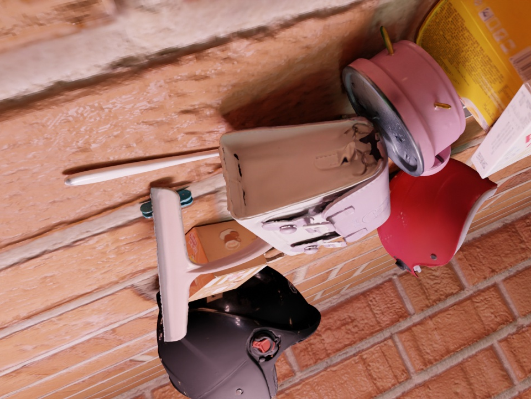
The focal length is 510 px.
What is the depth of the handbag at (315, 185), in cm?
51.2
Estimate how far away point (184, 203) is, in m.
0.54
